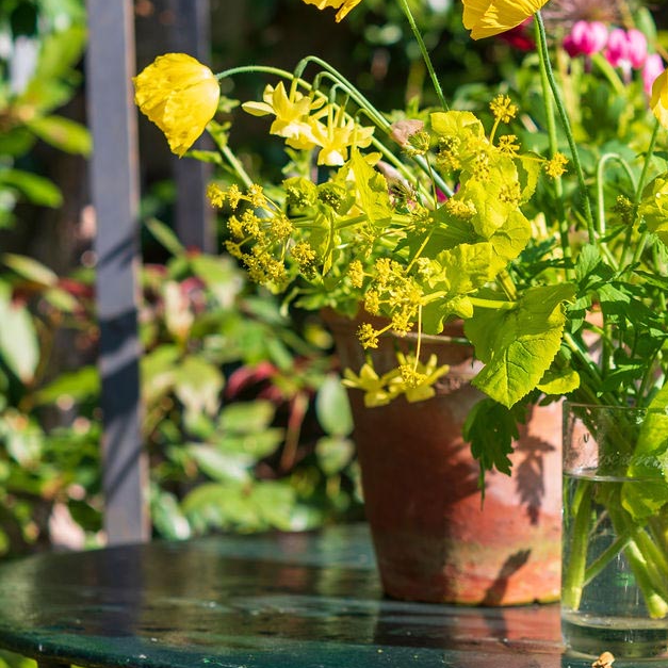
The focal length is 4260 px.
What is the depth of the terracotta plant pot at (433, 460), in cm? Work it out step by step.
Endpoints: (455, 338), (455, 603)
Physical size ≈ 15.8 cm
Size in the image = 603 − 338 = 265 px
Distance from the camera = focal length × physical size ÷ size in the image = 4260 × 15.8 ÷ 265 = 254.0 cm
